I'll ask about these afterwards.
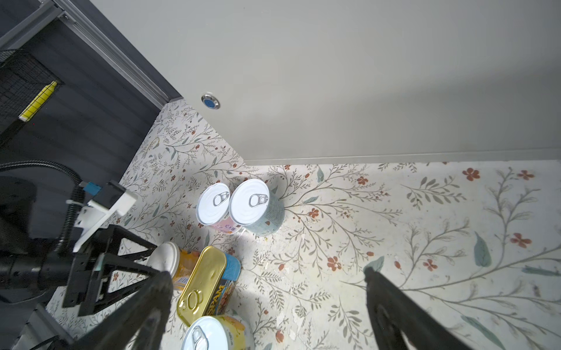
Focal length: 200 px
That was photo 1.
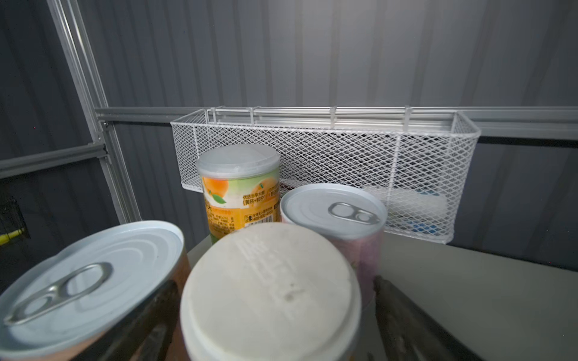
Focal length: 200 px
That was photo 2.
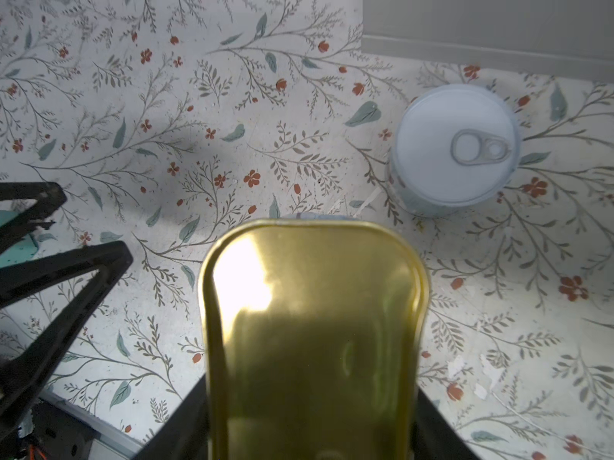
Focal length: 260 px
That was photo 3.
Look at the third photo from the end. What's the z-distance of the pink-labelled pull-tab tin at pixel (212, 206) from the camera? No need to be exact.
14 inches
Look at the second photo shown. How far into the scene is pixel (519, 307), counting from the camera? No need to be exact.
5 inches
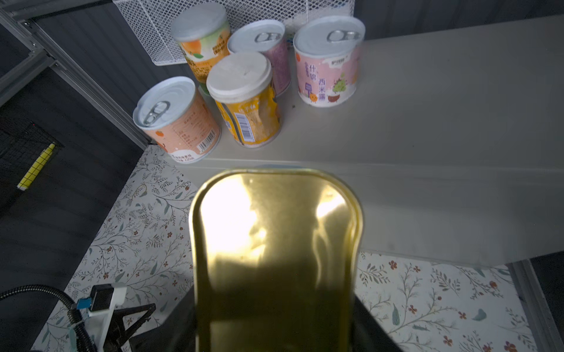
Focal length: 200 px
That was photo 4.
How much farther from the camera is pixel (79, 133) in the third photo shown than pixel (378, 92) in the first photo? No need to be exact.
4 inches
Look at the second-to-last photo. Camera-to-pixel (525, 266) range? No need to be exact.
8 inches
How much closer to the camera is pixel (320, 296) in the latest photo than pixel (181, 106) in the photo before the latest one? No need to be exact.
9 inches
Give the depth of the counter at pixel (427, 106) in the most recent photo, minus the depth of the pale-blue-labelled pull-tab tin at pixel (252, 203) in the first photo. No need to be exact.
-4 inches
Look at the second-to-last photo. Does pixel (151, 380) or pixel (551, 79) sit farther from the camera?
pixel (151, 380)
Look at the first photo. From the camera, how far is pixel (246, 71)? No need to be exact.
9 inches
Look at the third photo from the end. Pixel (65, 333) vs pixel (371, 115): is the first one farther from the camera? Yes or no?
no
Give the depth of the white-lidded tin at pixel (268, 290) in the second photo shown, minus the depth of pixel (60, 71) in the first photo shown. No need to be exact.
-21 inches
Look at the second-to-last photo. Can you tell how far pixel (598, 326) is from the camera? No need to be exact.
7 inches
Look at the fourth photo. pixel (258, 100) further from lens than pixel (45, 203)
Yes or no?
no
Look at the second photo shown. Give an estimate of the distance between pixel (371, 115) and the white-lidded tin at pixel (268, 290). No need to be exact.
11 inches
